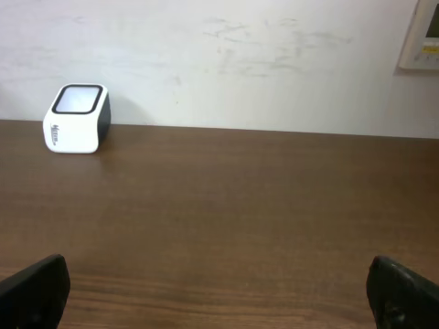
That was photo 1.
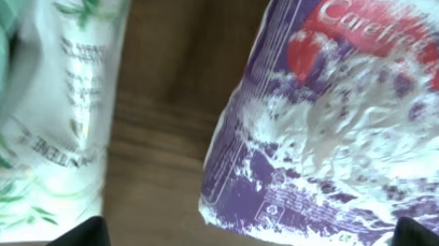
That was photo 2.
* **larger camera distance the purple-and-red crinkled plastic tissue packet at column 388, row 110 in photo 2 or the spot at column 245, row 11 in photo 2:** The spot at column 245, row 11 in photo 2.
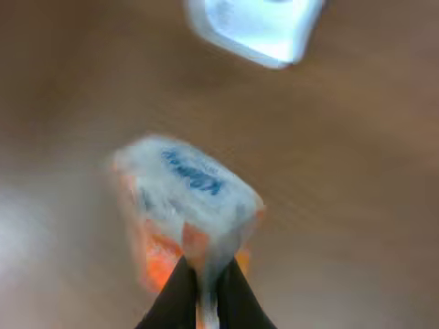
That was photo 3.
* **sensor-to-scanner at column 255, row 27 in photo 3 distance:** 0.242m.
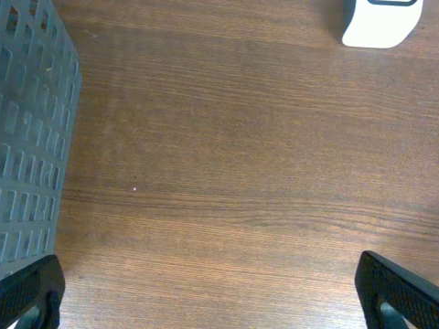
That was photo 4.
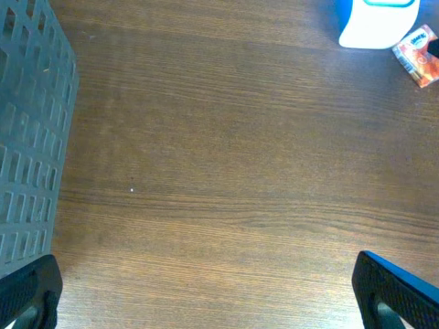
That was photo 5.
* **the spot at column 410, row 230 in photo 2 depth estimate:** 0.082m.
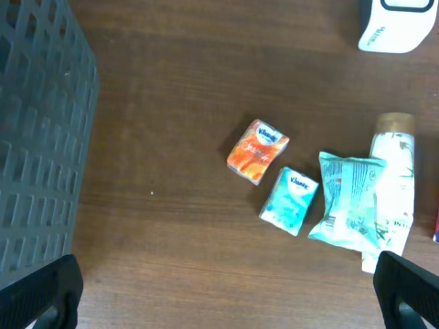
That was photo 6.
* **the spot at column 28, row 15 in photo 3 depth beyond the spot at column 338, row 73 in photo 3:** 0.062m.
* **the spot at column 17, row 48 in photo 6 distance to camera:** 0.233m.
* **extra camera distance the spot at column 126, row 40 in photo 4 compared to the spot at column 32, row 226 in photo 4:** 0.129m.
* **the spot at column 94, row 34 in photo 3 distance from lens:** 0.305m.
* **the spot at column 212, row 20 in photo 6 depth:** 0.462m.
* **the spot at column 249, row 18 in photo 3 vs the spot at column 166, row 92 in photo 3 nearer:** The spot at column 249, row 18 in photo 3.
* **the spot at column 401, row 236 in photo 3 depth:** 0.246m.
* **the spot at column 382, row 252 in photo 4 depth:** 0.404m.
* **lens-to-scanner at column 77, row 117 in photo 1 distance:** 0.488m.
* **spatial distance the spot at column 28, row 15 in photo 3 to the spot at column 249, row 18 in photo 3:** 0.261m.
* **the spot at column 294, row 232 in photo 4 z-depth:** 0.403m.
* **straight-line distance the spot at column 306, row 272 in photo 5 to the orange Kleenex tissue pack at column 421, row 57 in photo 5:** 0.357m.
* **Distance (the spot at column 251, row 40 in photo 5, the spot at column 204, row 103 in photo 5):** 0.126m.
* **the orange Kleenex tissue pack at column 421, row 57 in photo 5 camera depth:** 0.445m.
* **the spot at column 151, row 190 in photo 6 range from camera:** 0.409m.
